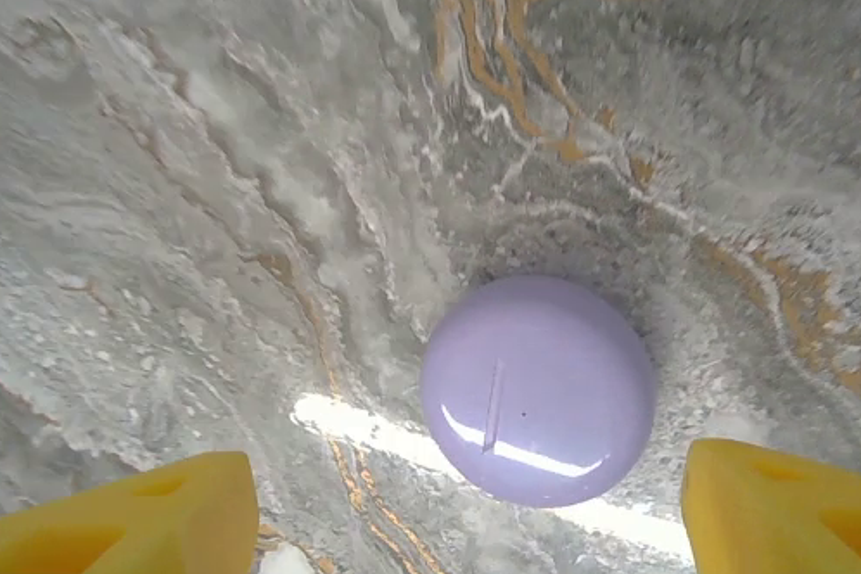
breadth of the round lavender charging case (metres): 0.049
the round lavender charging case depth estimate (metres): 0.133
